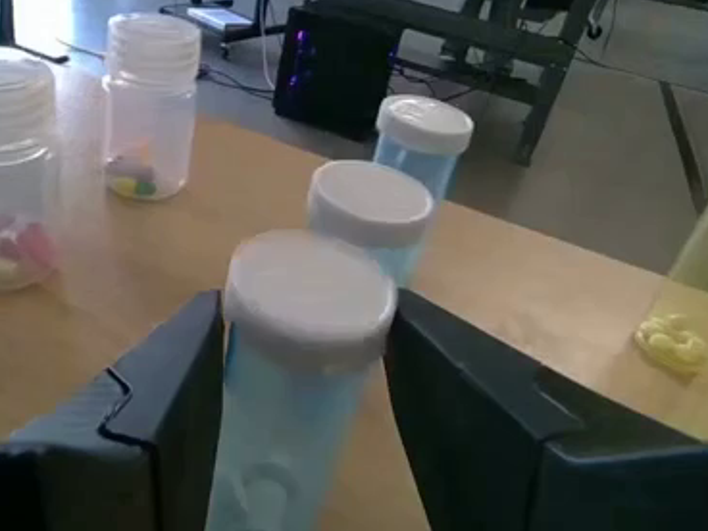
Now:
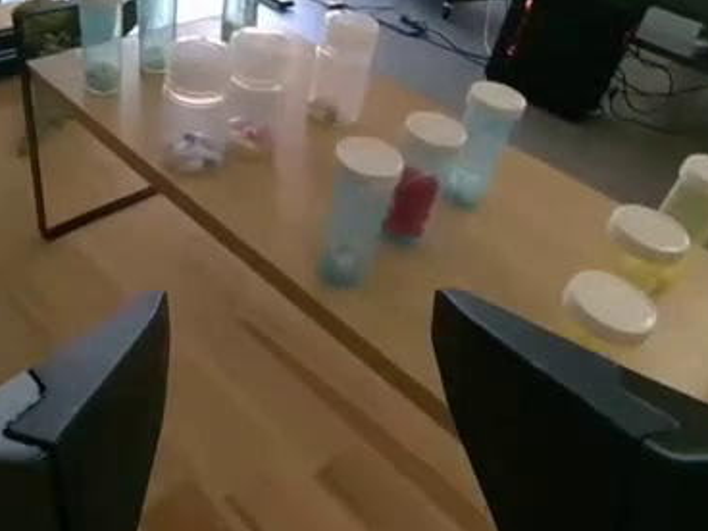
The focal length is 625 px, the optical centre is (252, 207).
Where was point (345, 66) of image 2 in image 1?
[154, 99]
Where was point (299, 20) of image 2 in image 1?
[77, 75]
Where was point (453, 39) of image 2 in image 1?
[236, 77]
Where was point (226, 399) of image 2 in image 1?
out of view
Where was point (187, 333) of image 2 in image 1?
out of view
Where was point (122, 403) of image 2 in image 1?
on the gripper
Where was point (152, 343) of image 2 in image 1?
on the gripper
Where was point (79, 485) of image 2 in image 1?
on the gripper
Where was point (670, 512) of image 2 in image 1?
on the gripper
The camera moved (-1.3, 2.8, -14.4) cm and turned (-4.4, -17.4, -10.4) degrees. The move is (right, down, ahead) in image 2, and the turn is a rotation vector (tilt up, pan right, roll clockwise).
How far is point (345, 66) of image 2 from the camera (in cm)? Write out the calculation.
Match in image 1: (154, 99)
Lens distortion: small
Corrected for the turn = (154, 99) rotated by (4.4, 17.4, 10.4) degrees = (370, 49)
Shift in x = 370 - 345 = 25 px
Pixels from centre = 370 - 252 = 118 px
Depth = (focal length * move right - pixels from centre * move ahead) / shift = (625 * (-1.3) - 118 * (-14.4)) / 25 = (-812.5 - (-1699.2)) / 25 = 886.7 / 25 = 35.5 cm
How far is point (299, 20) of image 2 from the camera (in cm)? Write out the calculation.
Match in image 1: (77, 75)
Lens distortion: small
Corrected for the turn = (77, 75) rotated by (4.4, 17.4, 10.4) degrees = (299, 17)
Shift in y = 17 - 20 = -3 px, too small to triangulate
Depth ~ 306.0 cm
